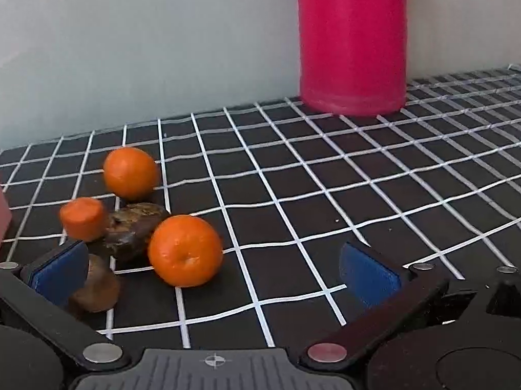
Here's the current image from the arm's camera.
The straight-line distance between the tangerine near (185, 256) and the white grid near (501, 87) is 20.8 inches.
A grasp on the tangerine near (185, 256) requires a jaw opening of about 1.5 inches.
